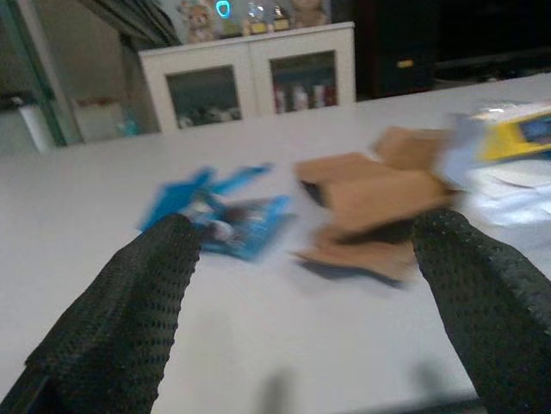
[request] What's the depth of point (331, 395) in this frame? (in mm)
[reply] 171 mm.
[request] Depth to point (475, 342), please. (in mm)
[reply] 73 mm.
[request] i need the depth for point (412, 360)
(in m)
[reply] 0.182 m.
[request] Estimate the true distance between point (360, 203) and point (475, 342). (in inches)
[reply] 8.3 in.
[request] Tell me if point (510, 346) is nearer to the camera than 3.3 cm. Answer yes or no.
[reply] No.
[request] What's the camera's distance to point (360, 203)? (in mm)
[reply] 281 mm.
